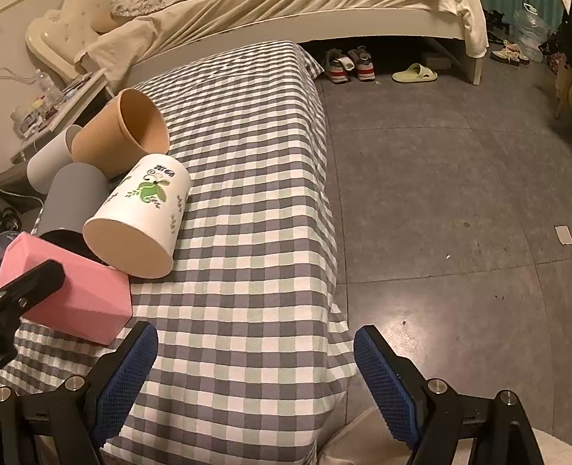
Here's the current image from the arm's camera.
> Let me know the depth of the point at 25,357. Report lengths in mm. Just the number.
178
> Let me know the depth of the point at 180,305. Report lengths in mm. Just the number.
182
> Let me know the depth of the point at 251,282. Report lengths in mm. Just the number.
182
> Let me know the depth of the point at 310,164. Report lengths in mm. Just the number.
235
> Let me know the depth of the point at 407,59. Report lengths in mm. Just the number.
1246
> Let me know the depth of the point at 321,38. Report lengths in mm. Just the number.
990
